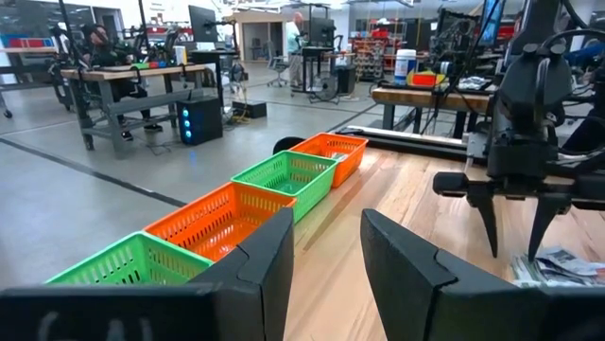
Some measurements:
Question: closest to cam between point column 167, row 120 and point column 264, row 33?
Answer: Point column 167, row 120.

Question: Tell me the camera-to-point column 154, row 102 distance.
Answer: 3.2 m.

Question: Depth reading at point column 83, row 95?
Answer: 3.1 m.

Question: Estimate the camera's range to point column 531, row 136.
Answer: 0.3 m.

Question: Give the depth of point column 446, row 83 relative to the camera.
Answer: 1.7 m.

